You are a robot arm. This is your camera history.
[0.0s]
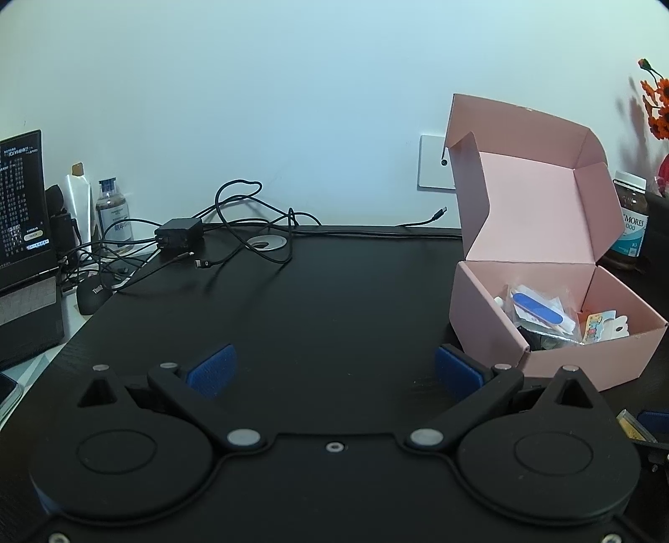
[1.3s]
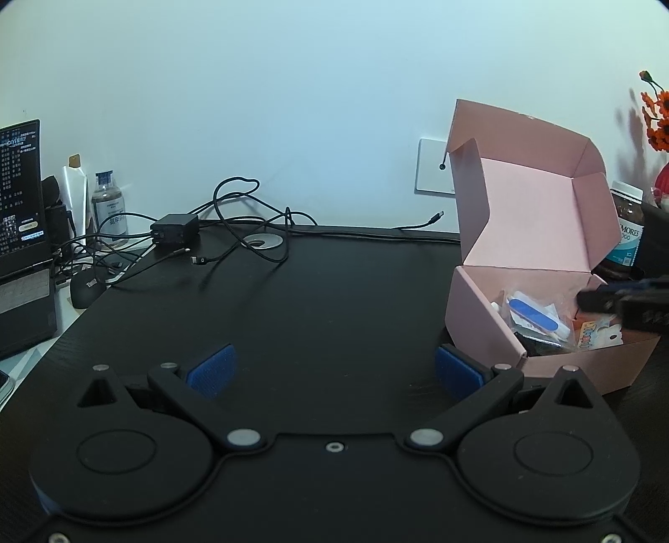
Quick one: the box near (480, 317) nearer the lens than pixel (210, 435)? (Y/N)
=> N.
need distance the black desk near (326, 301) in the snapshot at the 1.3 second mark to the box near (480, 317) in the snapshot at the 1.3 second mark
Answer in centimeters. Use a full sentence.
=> Measured point to point, the black desk near (326, 301) in the snapshot at the 1.3 second mark and the box near (480, 317) in the snapshot at the 1.3 second mark are 15.4 cm apart.
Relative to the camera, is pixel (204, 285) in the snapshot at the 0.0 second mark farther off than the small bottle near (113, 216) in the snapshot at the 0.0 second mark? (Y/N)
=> N.
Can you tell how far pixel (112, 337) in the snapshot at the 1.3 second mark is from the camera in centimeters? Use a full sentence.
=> The estimated depth of pixel (112, 337) in the snapshot at the 1.3 second mark from the camera is 22.2 cm.
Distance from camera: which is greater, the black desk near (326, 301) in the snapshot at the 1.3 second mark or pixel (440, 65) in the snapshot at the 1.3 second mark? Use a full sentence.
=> Ranking the black desk near (326, 301) in the snapshot at the 1.3 second mark and pixel (440, 65) in the snapshot at the 1.3 second mark by depth, the farther comes out as pixel (440, 65) in the snapshot at the 1.3 second mark.
